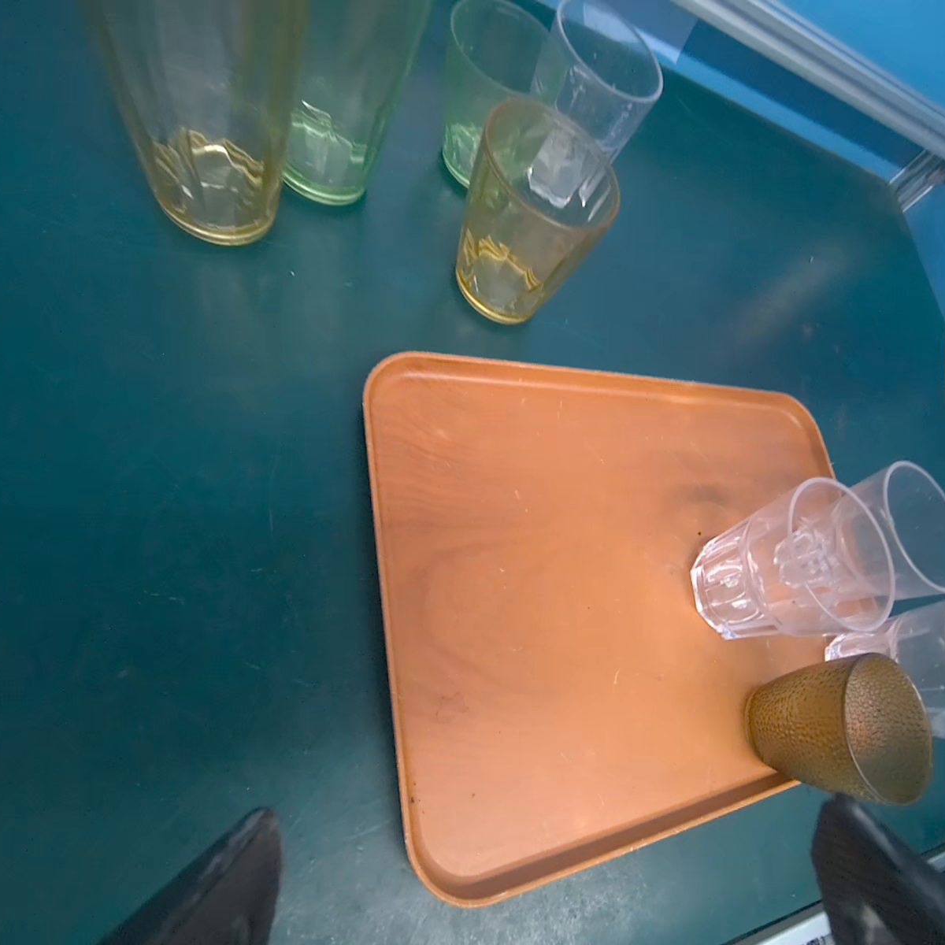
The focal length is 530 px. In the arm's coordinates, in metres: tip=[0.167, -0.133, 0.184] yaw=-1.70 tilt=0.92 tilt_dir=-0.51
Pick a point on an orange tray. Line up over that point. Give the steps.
Orange tray: pixel (559, 483)
Where the gripper would land: (371, 777)
Gap right in the image: about 0.096 m
Gap up in the image: about 0.153 m
Image right, in the arm's axes = (cos(yaw), sin(yaw)) = (cos(-1.70), sin(-1.70)) = (-0.129, -0.992)
Image up, in the arm's axes = (-sin(yaw), cos(yaw)) = (0.992, -0.129)
Move = gap right * image right + gap up * image up = 0.096 * (-0.129, -0.992) + 0.153 * (0.992, -0.129) = (0.139, -0.115) m
New position = tip + move = (0.167, -0.133) + (0.139, -0.115) = (0.306, -0.248) m
Distance to move = sqrt(0.139^2 + (-0.115)^2) = 0.180 m
Lined up before the move (within 0.02 m)? 0.180 >= 0.02, so no
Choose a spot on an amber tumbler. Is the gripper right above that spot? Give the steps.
Amber tumbler: pixel (837, 723)
Where the gripper would land: (371, 777)
Gap right in the image: about 0.219 m
Gap up in the image: about 0.019 m
Image right, in the arm's axes = (cos(yaw), sin(yaw)) = (cos(-1.70), sin(-1.70)) = (-0.129, -0.992)
Image up, in the arm's axes = (-sin(yaw), cos(yaw)) = (0.992, -0.129)
Move = gap right * image right + gap up * image up = 0.219 * (-0.129, -0.992) + 0.019 * (0.992, -0.129) = (-0.009, -0.220) m
New position = tip + move = (0.167, -0.133) + (-0.009, -0.220) = (0.158, -0.353) m
Distance to move = sqrt((-0.009)^2 + (-0.220)^2) = 0.220 m
Lined up (within 0.02 m)? 0.220 >= 0.02, so no
